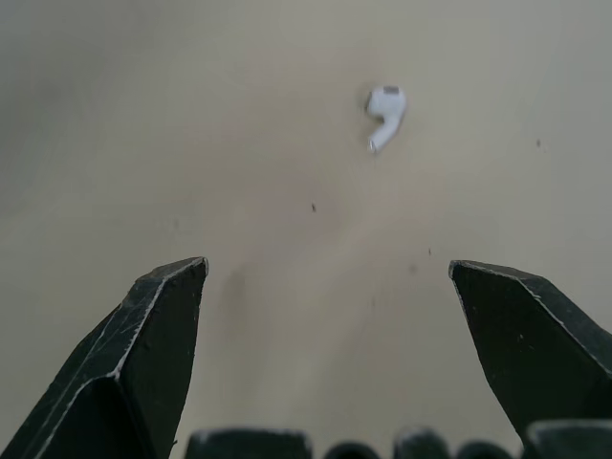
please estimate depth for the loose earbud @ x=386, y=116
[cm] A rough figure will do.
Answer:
15cm
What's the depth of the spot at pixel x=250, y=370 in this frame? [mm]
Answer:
111mm
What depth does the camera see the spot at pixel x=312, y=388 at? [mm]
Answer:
114mm
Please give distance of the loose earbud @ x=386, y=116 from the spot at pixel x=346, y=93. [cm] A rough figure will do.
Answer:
2cm
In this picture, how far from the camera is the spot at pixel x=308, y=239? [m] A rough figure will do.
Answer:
0.13m
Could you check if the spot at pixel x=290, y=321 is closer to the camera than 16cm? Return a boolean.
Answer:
true
